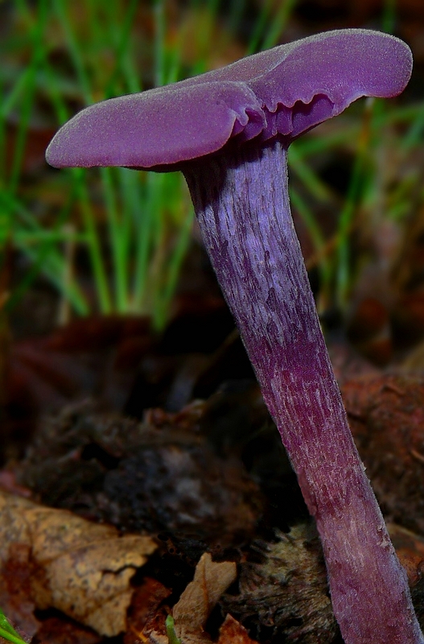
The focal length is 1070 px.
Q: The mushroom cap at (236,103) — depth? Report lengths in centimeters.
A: 11.2
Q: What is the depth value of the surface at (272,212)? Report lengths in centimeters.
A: 12.5
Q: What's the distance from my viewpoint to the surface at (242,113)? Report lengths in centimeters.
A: 11.2
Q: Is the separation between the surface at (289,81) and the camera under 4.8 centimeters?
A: no
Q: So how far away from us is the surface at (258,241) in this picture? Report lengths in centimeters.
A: 12.5
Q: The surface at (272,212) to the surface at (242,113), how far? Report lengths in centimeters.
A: 1.6
